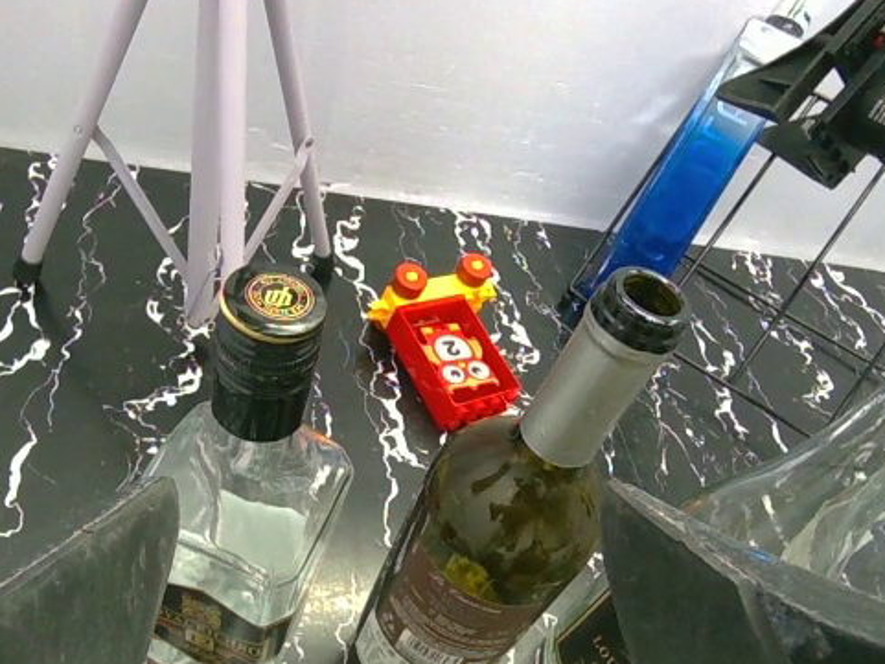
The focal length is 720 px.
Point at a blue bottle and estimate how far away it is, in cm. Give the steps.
Pixel: (698, 164)
Edge pixels: (670, 143), (728, 182)
Span in the image = √((728 - 670)² + (182 - 143)²) = 70 px
Actual span ≈ 6.1 cm
Distance from the camera = focal length × actual span / span in the image = 720 × 6.1 / 70 = 62.7 cm
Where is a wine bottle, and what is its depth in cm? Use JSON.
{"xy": [497, 532], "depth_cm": 26.7}
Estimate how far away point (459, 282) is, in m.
0.591
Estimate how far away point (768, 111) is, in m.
0.557
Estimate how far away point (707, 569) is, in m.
0.106
